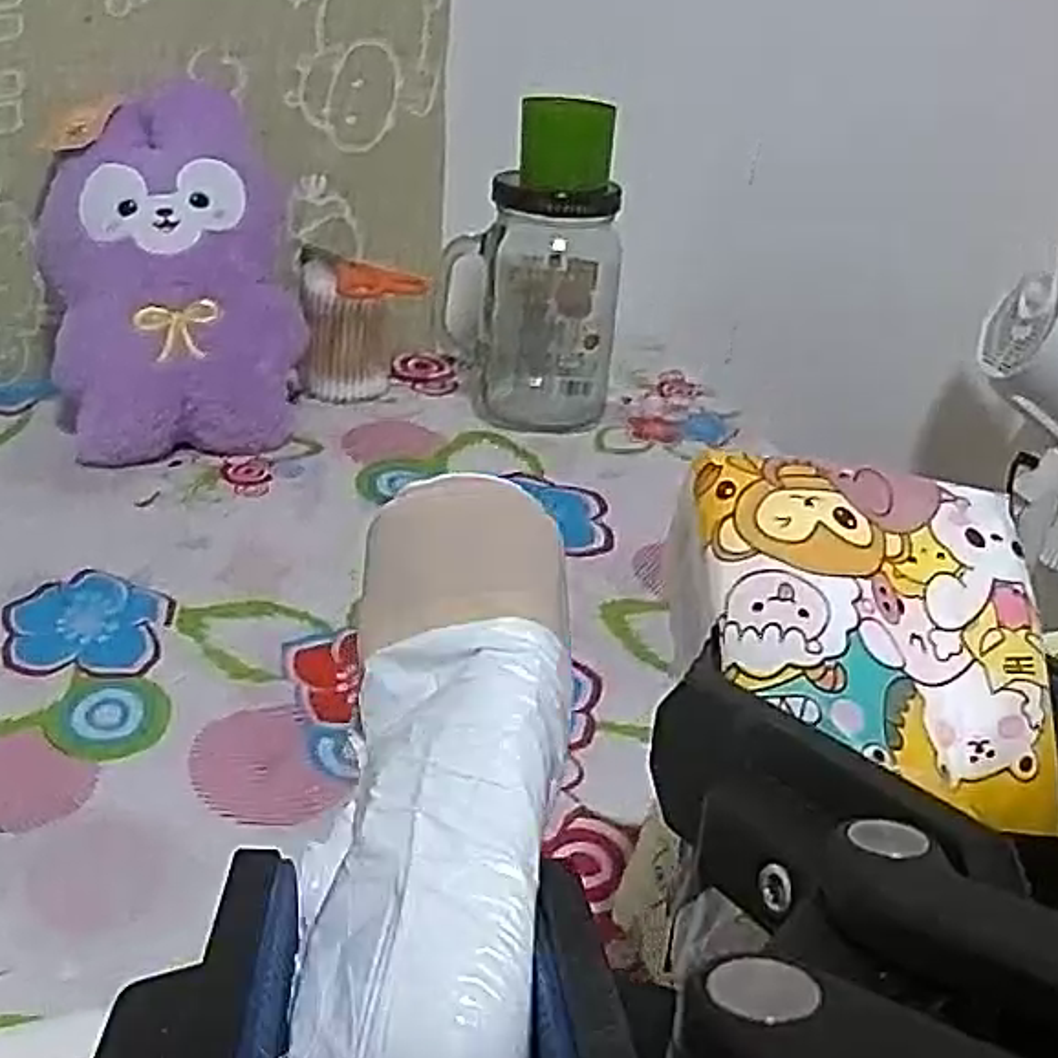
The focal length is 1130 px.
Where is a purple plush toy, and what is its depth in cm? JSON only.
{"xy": [161, 235], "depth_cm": 57.3}
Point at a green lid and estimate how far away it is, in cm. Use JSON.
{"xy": [568, 136], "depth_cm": 56.5}
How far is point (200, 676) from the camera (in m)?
0.437
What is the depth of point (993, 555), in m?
0.141
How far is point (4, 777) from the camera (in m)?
0.382
